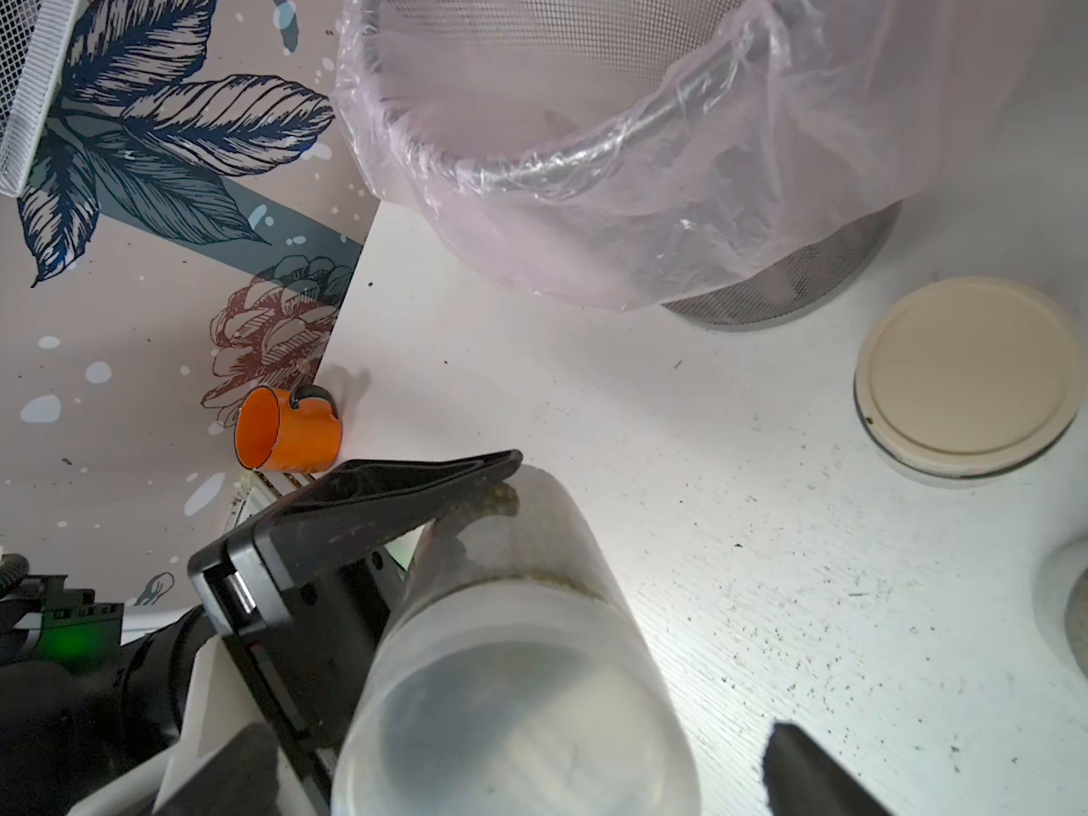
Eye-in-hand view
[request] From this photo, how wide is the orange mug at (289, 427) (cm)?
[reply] 8.2 cm.
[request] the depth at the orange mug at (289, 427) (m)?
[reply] 0.595 m.
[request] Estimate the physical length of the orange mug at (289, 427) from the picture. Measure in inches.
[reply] 4.6 in.
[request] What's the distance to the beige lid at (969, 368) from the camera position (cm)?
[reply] 24.2 cm.
